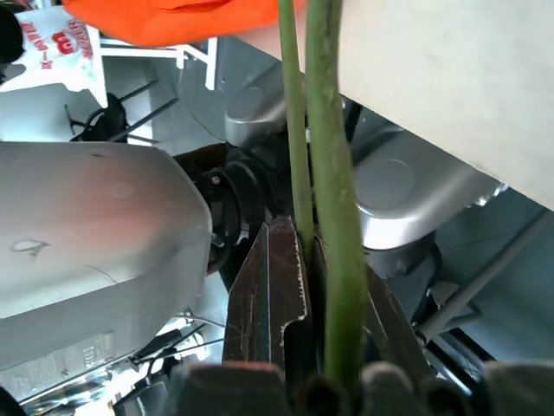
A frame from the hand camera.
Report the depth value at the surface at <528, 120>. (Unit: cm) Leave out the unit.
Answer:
12.1
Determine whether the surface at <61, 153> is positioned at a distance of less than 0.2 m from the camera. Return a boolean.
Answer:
false
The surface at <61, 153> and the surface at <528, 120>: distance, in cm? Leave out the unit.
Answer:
29.3
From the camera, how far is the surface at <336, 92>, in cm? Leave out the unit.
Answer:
6.1
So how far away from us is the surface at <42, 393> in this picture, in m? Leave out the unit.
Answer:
0.207
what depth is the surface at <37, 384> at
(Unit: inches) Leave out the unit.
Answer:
7.9
